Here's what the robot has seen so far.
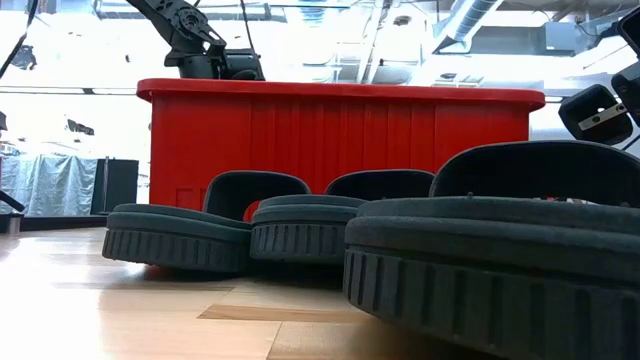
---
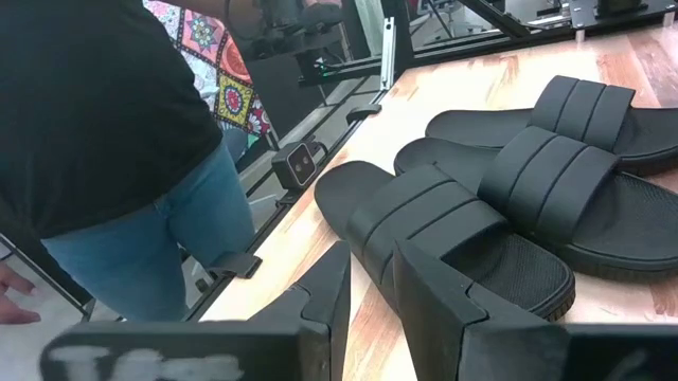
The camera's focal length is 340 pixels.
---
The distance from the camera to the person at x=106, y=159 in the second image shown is 44.0 centimetres.
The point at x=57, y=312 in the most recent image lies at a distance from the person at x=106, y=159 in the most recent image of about 207.6 centimetres.
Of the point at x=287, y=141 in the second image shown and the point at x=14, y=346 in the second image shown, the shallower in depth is the point at x=14, y=346 in the second image shown.
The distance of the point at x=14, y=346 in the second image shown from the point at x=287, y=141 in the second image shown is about 206.1 centimetres.
